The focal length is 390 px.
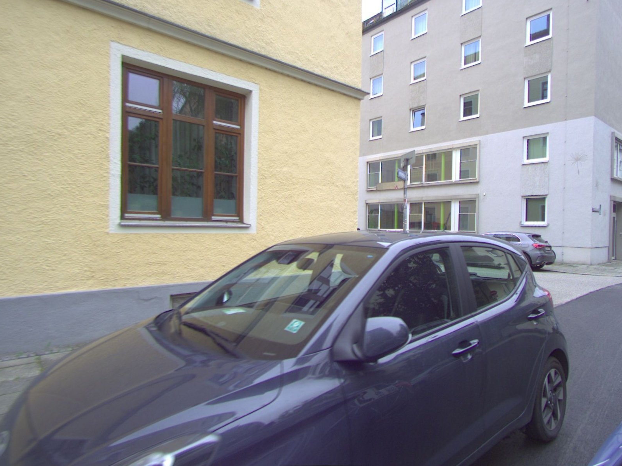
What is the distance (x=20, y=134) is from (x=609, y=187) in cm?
2098

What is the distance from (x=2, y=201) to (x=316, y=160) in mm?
4266

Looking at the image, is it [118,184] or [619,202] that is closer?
[118,184]

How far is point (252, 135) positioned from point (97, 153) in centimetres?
213

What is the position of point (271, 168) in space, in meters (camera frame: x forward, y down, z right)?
(6.11, -0.98, -0.62)

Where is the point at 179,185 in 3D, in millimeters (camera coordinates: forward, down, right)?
(5674, -671, -1899)

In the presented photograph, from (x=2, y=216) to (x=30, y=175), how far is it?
489 mm

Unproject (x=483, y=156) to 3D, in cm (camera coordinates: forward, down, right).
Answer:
(1961, -383, 894)

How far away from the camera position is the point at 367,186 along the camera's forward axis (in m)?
26.0

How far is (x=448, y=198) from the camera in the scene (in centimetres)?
2129

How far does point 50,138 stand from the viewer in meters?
4.33

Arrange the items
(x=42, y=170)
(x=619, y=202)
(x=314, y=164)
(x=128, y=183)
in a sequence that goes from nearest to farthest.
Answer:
(x=42, y=170) → (x=128, y=183) → (x=314, y=164) → (x=619, y=202)

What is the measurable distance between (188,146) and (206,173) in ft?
2.22

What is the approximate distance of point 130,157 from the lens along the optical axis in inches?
198

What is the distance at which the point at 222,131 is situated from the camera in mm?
5689

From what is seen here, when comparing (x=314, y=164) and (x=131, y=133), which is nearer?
(x=131, y=133)

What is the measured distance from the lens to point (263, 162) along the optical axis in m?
6.02

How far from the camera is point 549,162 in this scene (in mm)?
17148

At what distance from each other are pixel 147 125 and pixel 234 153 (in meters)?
1.29

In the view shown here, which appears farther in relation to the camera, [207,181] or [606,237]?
[606,237]

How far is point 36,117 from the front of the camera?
4.24 metres

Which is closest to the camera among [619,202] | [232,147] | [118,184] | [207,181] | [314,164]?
[118,184]

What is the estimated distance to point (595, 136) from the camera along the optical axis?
15.8 meters
